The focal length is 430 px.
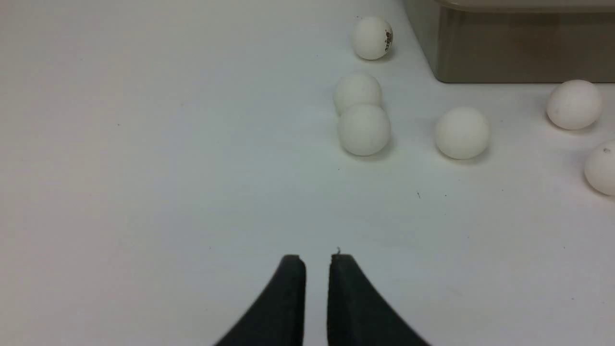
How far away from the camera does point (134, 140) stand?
0.337 meters

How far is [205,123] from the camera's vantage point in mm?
355

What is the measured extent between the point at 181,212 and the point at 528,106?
1.022 feet

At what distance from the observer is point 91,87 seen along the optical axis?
1.248 feet

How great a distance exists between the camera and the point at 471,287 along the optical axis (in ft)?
0.858

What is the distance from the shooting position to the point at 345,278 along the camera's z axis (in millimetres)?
99

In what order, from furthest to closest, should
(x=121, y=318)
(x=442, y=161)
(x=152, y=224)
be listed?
(x=442, y=161) → (x=152, y=224) → (x=121, y=318)

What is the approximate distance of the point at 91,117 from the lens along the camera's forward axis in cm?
35.3

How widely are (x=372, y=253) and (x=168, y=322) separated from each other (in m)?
0.126

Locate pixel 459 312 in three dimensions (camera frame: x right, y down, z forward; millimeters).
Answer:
(86, 77, 250)

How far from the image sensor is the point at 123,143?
0.334 metres

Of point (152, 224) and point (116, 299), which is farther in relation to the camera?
point (152, 224)

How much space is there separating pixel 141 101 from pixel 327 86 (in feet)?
0.538

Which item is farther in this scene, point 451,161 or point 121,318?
point 451,161

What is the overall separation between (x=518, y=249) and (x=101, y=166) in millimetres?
292

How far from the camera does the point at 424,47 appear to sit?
1.427 feet

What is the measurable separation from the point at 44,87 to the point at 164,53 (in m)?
0.109

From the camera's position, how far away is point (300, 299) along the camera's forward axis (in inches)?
3.63

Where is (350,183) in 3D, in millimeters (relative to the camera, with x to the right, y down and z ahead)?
(30, 4, 317)

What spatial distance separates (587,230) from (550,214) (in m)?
0.025

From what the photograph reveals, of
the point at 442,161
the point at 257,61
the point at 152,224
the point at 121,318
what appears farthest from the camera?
the point at 257,61

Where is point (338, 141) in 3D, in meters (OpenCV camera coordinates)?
(0.024, -0.030, 0.349)

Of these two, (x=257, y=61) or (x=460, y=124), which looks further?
(x=257, y=61)
